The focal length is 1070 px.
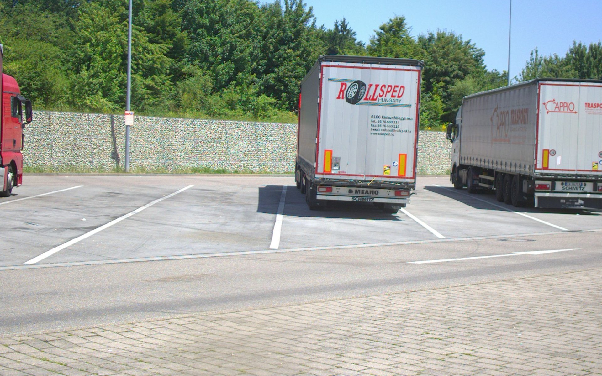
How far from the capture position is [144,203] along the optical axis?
28.7 metres

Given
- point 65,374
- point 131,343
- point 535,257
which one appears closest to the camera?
point 65,374

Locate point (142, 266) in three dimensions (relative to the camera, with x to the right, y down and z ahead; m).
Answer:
(-2.26, 1.18, 15.48)

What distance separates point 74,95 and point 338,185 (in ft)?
79.1

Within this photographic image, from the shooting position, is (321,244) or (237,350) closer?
(237,350)

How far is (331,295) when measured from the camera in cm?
1203

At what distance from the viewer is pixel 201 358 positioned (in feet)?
24.9

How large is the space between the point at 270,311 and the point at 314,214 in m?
17.7

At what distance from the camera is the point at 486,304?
10.8 m

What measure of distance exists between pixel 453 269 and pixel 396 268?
81cm

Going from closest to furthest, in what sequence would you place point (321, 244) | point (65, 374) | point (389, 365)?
1. point (65, 374)
2. point (389, 365)
3. point (321, 244)

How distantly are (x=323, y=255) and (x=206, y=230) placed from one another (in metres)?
4.81

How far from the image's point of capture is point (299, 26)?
199 feet

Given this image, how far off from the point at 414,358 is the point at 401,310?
2409 mm

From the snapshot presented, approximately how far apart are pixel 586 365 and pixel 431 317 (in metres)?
2.21

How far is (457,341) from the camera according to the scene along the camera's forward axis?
8.61 m

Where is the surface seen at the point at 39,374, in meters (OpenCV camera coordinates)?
(-1.67, 1.22, 6.90)

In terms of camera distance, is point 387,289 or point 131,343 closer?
point 131,343

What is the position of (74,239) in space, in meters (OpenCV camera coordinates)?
(-3.99, 0.97, 19.08)

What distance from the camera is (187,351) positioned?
7.82m

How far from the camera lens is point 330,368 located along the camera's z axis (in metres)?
7.41

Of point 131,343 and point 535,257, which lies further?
point 535,257

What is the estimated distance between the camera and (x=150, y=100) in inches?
2066
